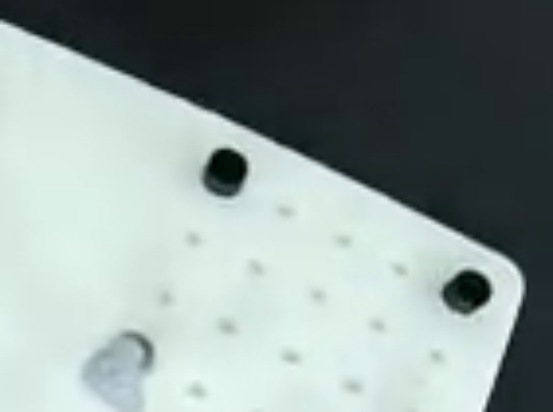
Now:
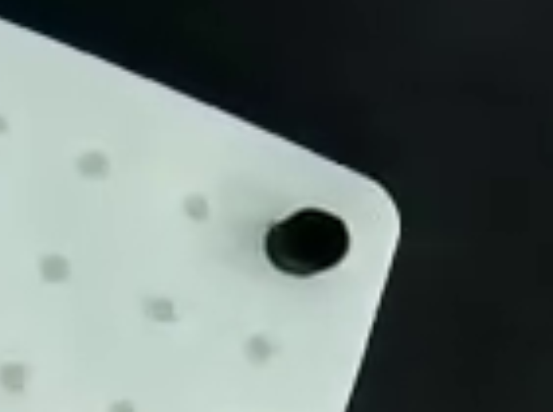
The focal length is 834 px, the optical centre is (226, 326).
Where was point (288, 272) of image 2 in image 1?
[455, 310]
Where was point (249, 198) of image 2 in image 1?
[433, 263]
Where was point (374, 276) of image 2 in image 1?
[507, 317]
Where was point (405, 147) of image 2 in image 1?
[529, 241]
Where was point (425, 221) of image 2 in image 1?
[541, 288]
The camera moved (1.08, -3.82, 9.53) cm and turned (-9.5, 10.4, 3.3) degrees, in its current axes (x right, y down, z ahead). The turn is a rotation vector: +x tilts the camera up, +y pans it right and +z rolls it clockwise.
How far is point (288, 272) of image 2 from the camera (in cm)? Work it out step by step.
Same point in image 1: (455, 310)
Lens distortion: too large to triangulate
Depth ~ 15.1 cm
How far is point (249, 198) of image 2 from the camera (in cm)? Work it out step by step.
Same point in image 1: (433, 263)
Lens distortion: small
With the camera's turn undone = (433, 263) rotated by (9.5, -10.4, -3.3) degrees = (273, 117)
Shift in y = 117 - 198 = -81 px
Pixels from centre = 117 - 326 = -209 px
Depth = (focal length * move down - pixels from centre * move ahead) / shift = (834 * (-3.82) - (-209) * 9.53) / (-81) = (-3185.88 - (-1991.77)) / (-81) = -1194.11 / (-81) = 14.7 cm
